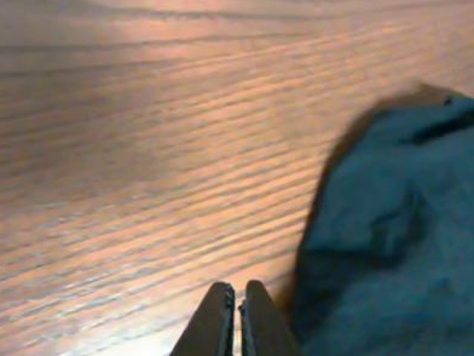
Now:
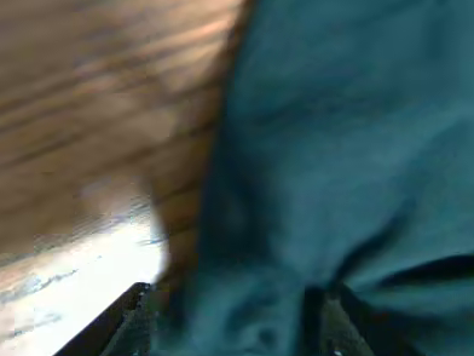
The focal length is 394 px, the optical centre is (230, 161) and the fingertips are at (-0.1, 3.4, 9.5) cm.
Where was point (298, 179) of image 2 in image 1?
[339, 302]
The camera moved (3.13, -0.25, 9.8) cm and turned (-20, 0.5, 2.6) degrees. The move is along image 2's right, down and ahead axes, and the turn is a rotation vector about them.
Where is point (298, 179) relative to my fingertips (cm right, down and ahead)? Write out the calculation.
Same point in image 1: (339, 302)
Lens distortion: too large to triangulate
Estimated depth ~ 13.6 cm
Right of the camera = (x - centre x) * depth / focal length = (298 - 230) * 13.6 / 394 = 2.3 cm
Down from the camera = (y - centre y) * depth / focal length = (179 - 161) * 13.6 / 394 = 0.6 cm
From the fingertips = (right, down, depth) - fingertips = (2.3, 0.6, 13.6) - (-0.1, 3.4, 9.5) = (2.4, -2.8, 4.1) cm
Between the fingers? no
